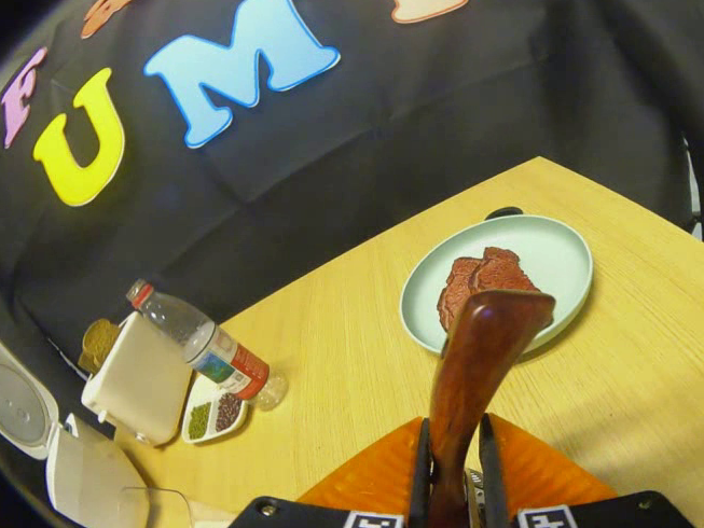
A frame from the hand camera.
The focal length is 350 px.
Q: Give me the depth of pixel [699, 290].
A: 16.9 cm
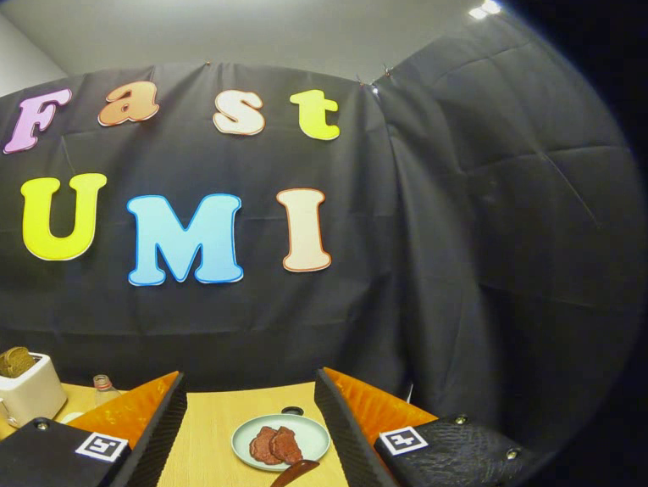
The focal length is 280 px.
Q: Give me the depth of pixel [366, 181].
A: 101.9 cm
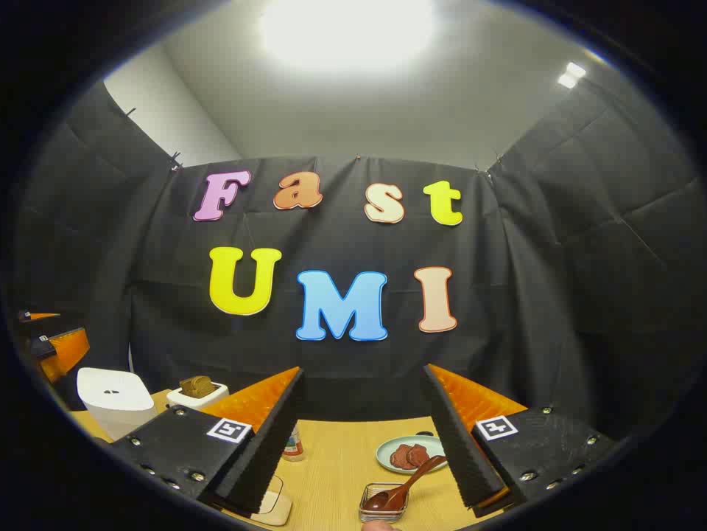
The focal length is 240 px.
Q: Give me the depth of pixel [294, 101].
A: 178.5 cm
